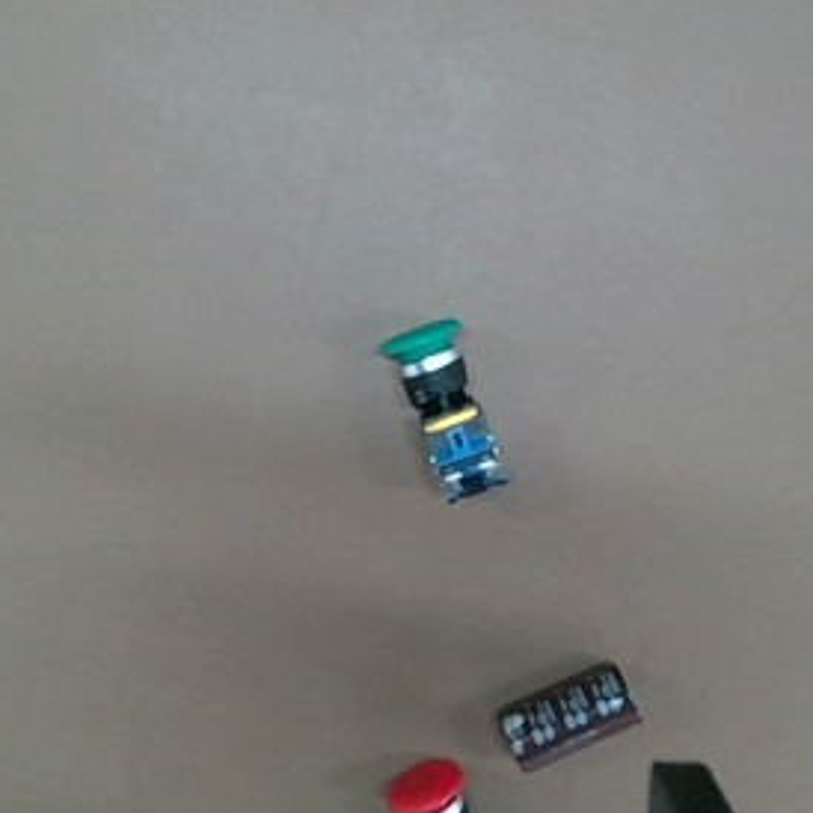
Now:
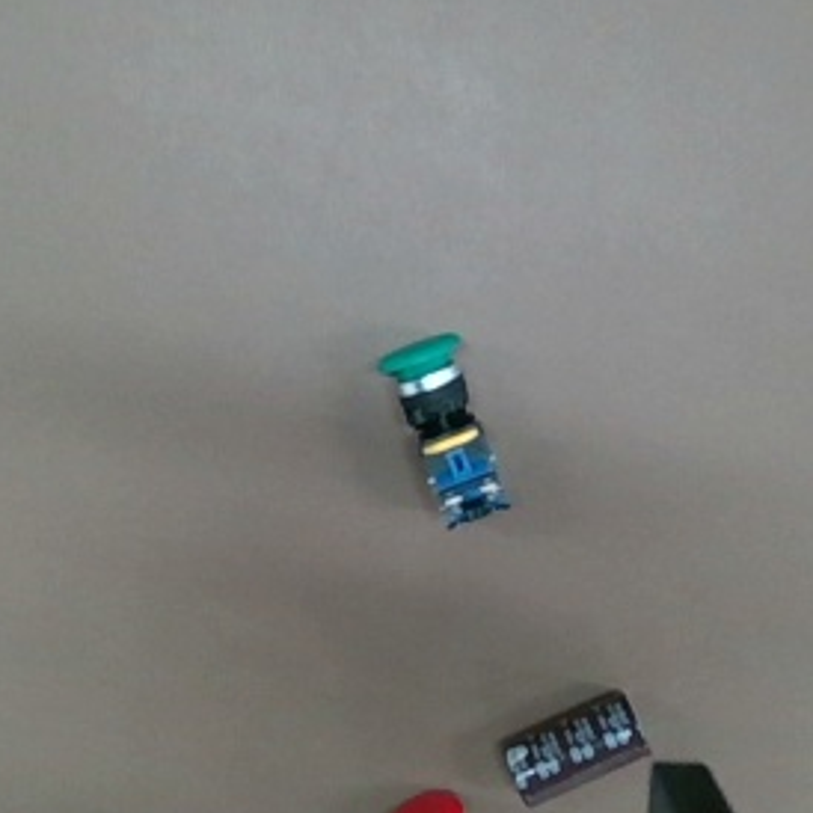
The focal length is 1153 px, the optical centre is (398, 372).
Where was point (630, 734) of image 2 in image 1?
[622, 702]
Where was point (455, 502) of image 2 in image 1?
[455, 478]
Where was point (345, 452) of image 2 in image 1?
[350, 432]
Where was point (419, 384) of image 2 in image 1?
[421, 365]
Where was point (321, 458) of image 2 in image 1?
[327, 438]
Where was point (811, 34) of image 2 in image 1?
[791, 35]
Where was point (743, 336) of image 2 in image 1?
[728, 322]
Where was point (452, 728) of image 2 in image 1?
[452, 698]
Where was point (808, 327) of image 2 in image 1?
[790, 314]
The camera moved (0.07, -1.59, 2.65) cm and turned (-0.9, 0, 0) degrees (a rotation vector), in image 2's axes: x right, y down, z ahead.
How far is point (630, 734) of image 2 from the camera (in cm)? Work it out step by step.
In image 1: (622, 702)
Lens distortion: small
With the camera's turn undone = (622, 702) rotated by (0.9, 0, 0) degrees = (621, 682)
Shift in y = 682 - 734 = -52 px
Pixels from centre = 682 - 372 = 310 px
Depth = (focal length * move down - pixels from centre * move ahead) / shift = (1153 * (-1.59) - 310 * 2.65) / (-52) = (-1833.27 - 821.5) / (-52) = -2654.77 / (-52) = 51.1 cm
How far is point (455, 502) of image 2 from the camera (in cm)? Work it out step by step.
In image 1: (455, 478)
Lens distortion: small
With the camera's turn undone = (455, 478) rotated by (0.9, 0, 0) degrees = (455, 460)
Shift in y = 460 - 502 = -42 px
Pixels from centre = 460 - 372 = 88 px
Depth = (focal length * move down - pixels from centre * move ahead) / shift = (1153 * (-1.59) - 88 * 2.65) / (-42) = (-1833.27 - 233.2) / (-42) = -2066.47 / (-42) = 49.2 cm
